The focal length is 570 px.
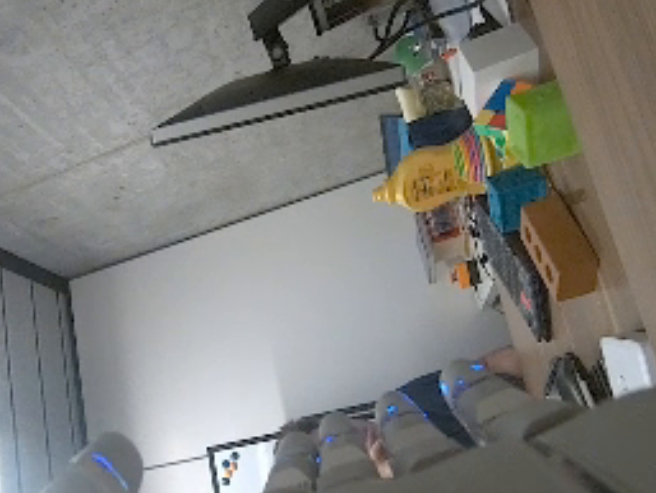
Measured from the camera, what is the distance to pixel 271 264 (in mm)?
2411

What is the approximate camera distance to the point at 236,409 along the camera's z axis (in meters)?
2.221

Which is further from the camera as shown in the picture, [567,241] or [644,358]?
[567,241]

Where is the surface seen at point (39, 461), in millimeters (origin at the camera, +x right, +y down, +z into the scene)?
(-1097, 749, 1910)

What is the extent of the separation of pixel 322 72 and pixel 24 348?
67.86 inches

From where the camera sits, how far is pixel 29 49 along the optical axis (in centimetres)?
130.2

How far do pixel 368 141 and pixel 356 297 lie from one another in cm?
54.1

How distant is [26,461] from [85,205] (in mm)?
909

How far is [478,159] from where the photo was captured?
84.3cm

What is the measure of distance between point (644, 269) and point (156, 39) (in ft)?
4.174

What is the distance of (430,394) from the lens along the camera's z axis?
4.857ft

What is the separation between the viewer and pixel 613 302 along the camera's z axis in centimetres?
65.1

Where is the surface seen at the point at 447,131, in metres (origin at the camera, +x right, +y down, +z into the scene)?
(0.193, -0.176, 1.113)

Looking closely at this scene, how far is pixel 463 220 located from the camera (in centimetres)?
209.0

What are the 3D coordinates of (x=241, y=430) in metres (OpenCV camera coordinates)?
(-0.348, 0.678, 2.190)

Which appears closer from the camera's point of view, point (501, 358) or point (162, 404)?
point (501, 358)

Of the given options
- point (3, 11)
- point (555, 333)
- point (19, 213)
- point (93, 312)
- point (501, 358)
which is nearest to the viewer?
point (555, 333)

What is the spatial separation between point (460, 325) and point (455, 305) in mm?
74

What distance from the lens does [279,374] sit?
7.390ft

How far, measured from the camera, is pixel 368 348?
2256 mm

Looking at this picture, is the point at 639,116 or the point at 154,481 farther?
the point at 154,481

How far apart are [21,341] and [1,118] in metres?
0.926

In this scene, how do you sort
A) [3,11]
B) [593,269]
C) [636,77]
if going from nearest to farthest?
[636,77] → [593,269] → [3,11]
